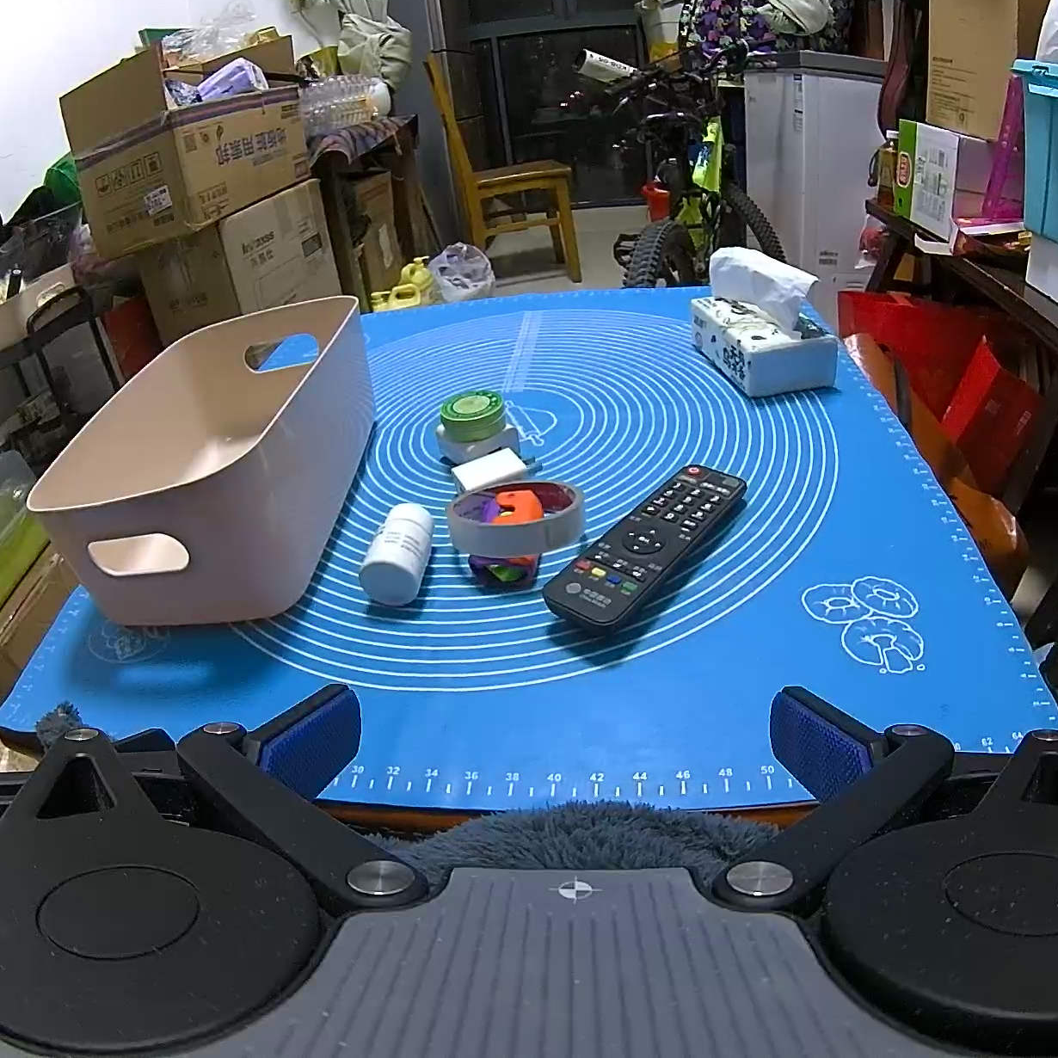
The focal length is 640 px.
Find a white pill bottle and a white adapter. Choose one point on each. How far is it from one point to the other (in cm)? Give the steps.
White pill bottle: at (398, 553), depth ≈ 36.0 cm
White adapter: at (490, 470), depth ≈ 43.9 cm
Gap across the image ≈ 7.1 cm
Depth gap = 43.9 - 36.0 = 7.9 cm
Total distance = √(gap across the image² + depth gap²) = √(7.1² + 7.9²) = 10.6 cm
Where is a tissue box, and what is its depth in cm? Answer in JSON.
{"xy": [764, 341], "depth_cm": 50.3}
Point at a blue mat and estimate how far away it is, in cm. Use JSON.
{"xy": [751, 629], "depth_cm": 33.7}
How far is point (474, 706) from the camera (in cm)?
31.4
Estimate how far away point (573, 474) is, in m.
0.464
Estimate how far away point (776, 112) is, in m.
1.413
